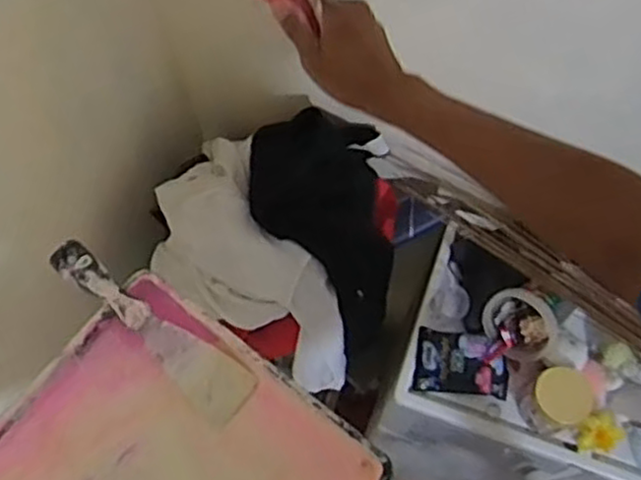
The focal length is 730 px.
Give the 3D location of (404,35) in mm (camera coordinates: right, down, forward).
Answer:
(117, -285, 1020)

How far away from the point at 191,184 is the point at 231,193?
3.15 inches

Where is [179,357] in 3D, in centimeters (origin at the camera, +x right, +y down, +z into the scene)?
(-12.0, 10.0, 62.0)

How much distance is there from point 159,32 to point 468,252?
653 mm

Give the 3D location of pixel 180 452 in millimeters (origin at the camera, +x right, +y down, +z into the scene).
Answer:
(-116, 177, 603)

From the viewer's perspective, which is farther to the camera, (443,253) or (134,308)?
(443,253)

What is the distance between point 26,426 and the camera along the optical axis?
61.2 cm

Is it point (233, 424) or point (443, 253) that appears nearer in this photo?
point (233, 424)

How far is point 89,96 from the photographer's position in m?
1.123

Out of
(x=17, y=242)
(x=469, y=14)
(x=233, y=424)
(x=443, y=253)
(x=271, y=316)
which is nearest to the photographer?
(x=233, y=424)

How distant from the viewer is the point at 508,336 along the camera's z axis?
4.137 feet

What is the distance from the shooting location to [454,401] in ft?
4.164

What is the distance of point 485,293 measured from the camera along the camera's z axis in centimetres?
127.7

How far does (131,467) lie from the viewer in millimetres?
606

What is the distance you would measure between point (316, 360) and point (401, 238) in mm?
286

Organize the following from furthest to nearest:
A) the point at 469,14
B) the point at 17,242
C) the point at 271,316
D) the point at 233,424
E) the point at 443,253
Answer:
the point at 443,253
the point at 271,316
the point at 17,242
the point at 469,14
the point at 233,424

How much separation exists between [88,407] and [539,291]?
799mm

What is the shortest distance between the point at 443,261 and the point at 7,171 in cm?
75.7

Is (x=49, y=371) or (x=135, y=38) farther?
(x=135, y=38)

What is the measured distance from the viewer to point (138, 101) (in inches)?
48.90

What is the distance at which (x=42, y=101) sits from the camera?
1.039m

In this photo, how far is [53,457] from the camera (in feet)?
1.995

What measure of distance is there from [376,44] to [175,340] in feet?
0.985
